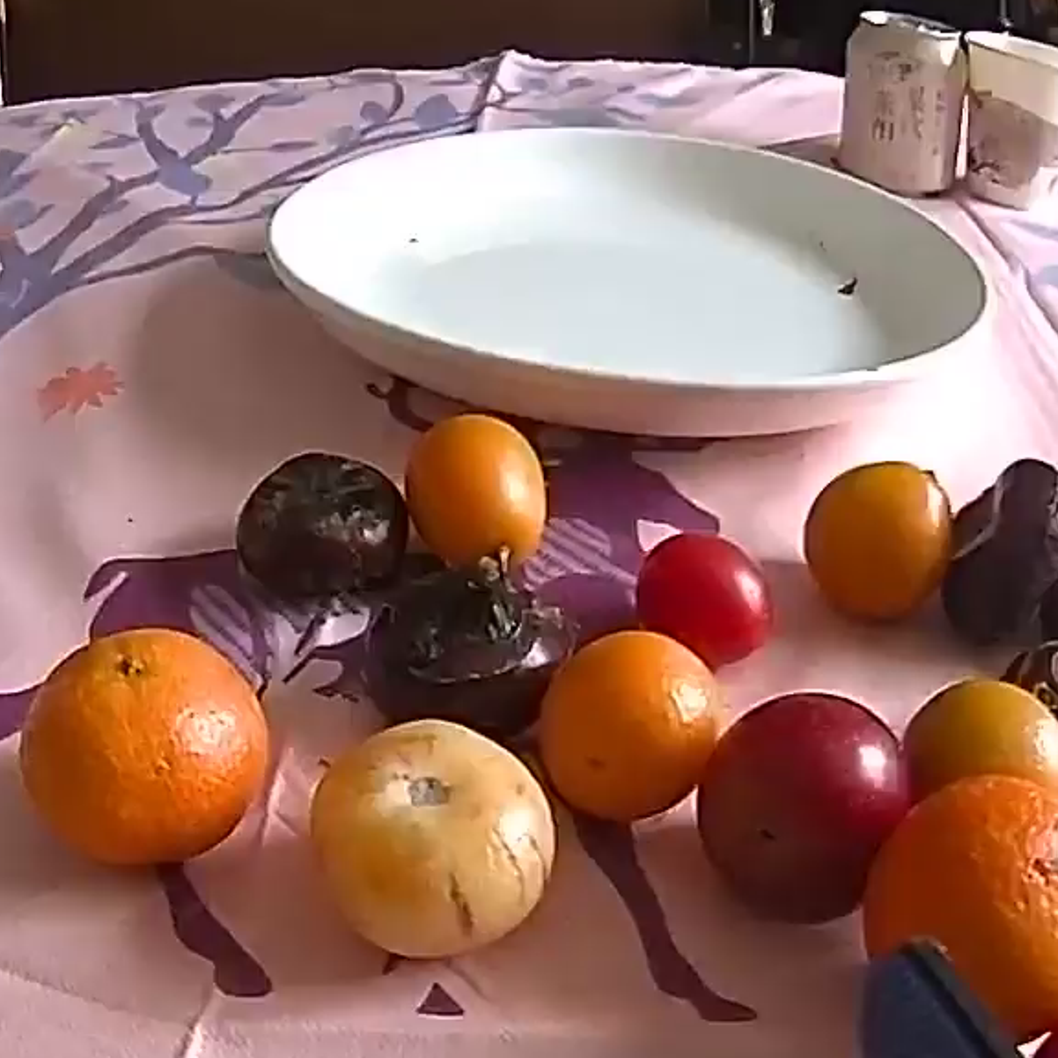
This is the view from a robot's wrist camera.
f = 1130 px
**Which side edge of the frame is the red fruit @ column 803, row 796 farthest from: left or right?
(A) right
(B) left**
(B)

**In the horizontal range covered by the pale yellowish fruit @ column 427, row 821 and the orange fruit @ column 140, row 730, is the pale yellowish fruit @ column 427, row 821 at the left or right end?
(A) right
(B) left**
(A)

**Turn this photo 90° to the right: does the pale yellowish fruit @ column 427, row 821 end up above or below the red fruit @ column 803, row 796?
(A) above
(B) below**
(A)

